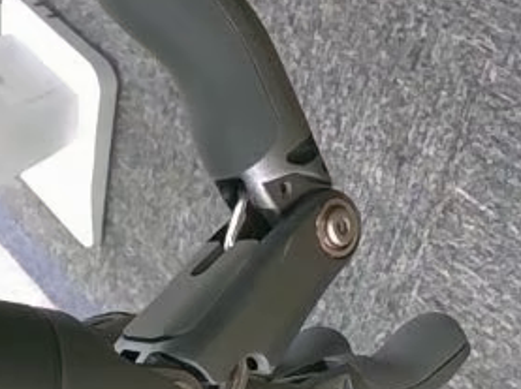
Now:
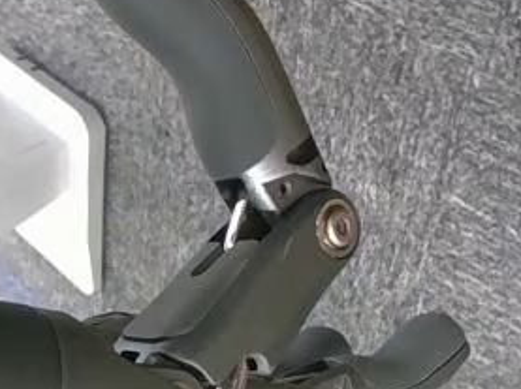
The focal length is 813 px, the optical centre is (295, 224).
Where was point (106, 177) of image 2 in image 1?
[114, 132]
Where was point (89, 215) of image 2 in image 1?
[94, 168]
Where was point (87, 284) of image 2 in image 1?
[87, 237]
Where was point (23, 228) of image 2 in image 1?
[27, 175]
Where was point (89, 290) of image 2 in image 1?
[88, 243]
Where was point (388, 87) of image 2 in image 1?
[403, 72]
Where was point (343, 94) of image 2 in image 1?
[357, 75]
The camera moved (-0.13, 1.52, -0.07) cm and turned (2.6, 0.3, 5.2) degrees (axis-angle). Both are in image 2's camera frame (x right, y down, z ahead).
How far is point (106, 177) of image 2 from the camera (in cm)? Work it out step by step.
Same point in image 1: (114, 132)
Lens distortion: small
With the camera's turn undone = (114, 132) rotated by (-2.6, -0.3, -5.2) degrees = (104, 186)
Parallax in y = 186 - 177 = 9 px, too small to triangulate
Depth ≈ 133.4 cm
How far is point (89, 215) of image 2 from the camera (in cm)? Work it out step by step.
Same point in image 1: (94, 168)
Lens distortion: small
With the camera's turn undone = (94, 168) rotated by (-2.6, -0.3, -5.2) degrees = (87, 223)
Parallax in y = 223 - 215 = 8 px, too small to triangulate
Depth ≈ 134.7 cm
